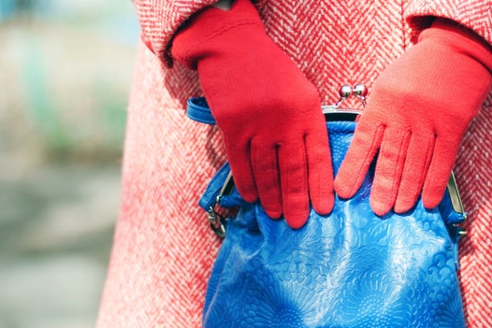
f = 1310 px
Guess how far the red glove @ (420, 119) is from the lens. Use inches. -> 48.3 in
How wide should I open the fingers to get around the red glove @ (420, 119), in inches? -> 3.8 in
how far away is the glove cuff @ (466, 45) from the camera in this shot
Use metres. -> 1.241 m
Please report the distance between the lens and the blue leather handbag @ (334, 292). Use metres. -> 1.227 m
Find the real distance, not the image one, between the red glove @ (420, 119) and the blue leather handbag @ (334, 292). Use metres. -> 0.182 m
